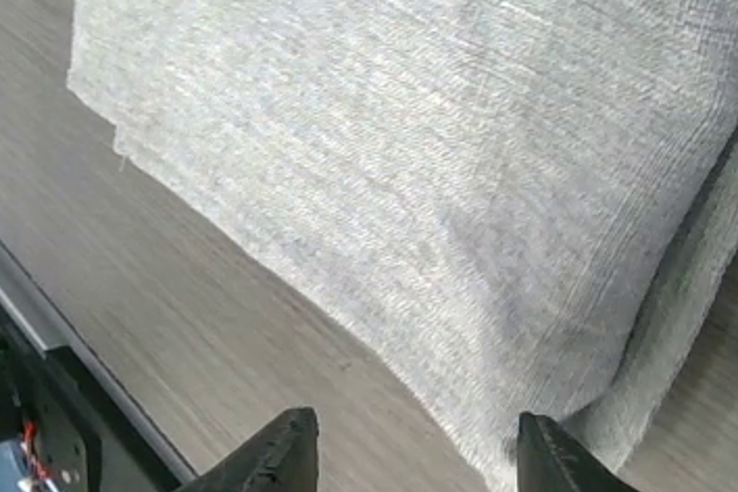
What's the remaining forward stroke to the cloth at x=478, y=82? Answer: 3.0 inches in the pointing direction.
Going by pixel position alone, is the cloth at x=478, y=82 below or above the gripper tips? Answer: In the shot, the cloth at x=478, y=82 is above the gripper tips.
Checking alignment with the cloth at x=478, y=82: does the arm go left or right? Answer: Should be right.
